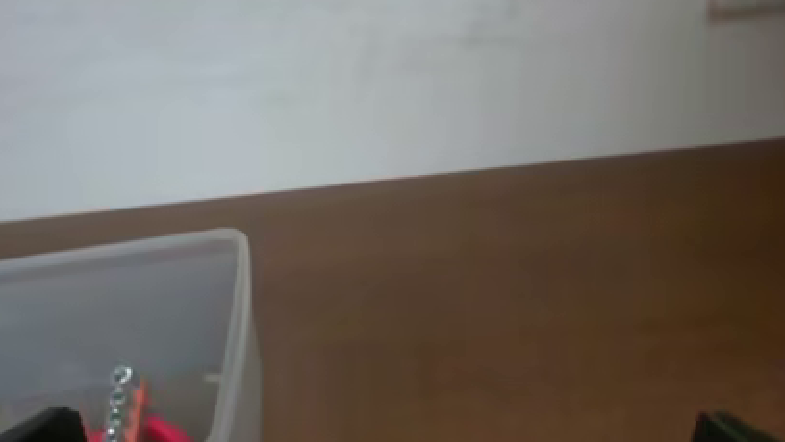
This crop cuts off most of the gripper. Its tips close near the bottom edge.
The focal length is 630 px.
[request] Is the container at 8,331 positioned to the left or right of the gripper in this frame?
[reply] Left
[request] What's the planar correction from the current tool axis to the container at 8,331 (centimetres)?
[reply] 23.8 cm to the left and 16.1 cm down
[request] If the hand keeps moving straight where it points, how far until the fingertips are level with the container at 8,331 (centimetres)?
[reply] Roughly 25.2 cm
